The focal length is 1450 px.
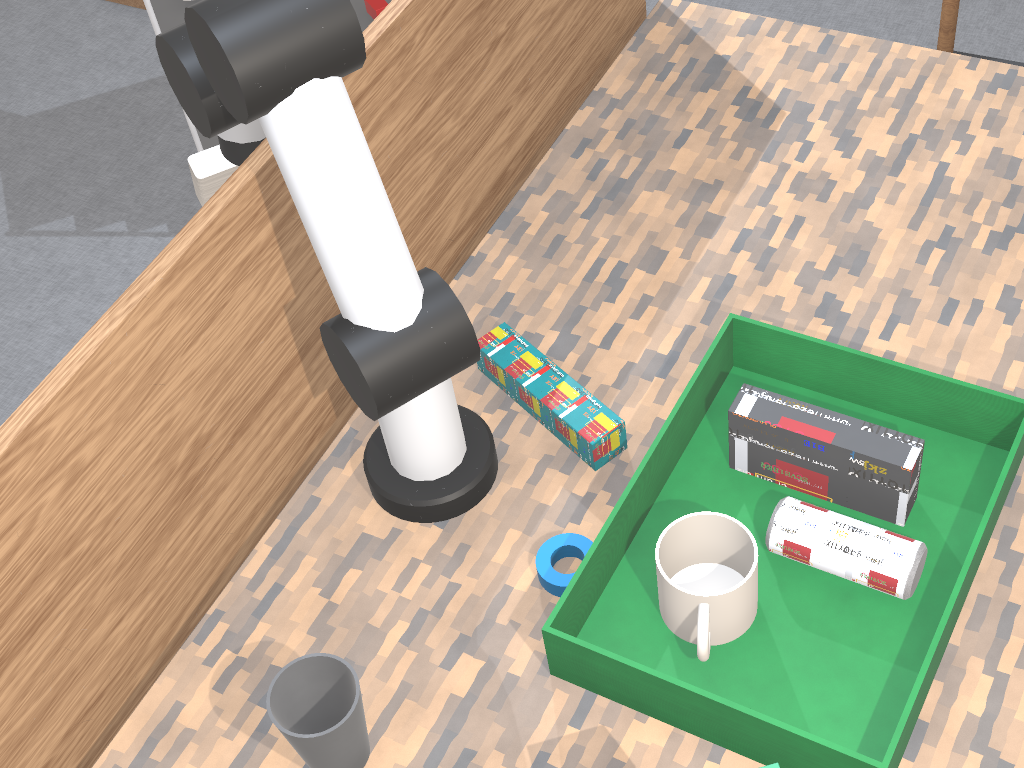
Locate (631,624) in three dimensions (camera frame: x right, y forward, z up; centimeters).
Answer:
(10.7, 130.1, -21.6)

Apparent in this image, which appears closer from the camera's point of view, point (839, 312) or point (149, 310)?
point (149, 310)

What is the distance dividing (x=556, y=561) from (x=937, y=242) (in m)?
0.57

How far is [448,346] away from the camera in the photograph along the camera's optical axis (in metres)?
1.27

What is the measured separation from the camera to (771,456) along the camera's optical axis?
135.6 centimetres

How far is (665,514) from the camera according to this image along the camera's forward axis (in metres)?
1.38

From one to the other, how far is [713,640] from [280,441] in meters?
0.48

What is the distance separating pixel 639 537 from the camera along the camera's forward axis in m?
1.36

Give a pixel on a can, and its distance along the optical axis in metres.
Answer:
(846,547), 1.270 metres

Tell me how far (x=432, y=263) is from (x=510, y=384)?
0.23 meters

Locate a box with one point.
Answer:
[552,396]

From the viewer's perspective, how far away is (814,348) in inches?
55.42

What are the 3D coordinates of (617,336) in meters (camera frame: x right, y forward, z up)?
(0.112, 1.539, 0.050)

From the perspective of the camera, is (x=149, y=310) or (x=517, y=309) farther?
(x=517, y=309)

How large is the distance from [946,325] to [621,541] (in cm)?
43.4

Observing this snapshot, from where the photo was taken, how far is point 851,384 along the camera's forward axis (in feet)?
4.65

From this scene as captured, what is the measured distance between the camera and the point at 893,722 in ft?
3.96

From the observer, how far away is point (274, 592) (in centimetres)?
137.5

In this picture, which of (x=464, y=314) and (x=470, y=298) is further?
(x=470, y=298)
